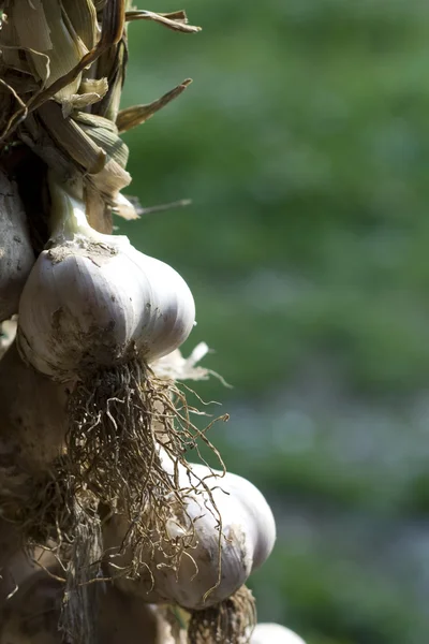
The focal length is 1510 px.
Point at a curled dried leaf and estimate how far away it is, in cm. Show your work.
Location: (164, 20)
Opposite edges: (126, 13), (201, 28)
Apparent span = √((201 - 126)² + (28 - 13)²) = 76 px
Real span ≈ 2.6 cm
Depth = focal length × real span / apparent span = 1510 × 2.6 / 76 = 51.7 cm
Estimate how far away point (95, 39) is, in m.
0.498
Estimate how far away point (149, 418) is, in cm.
50.5
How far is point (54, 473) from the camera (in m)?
0.527
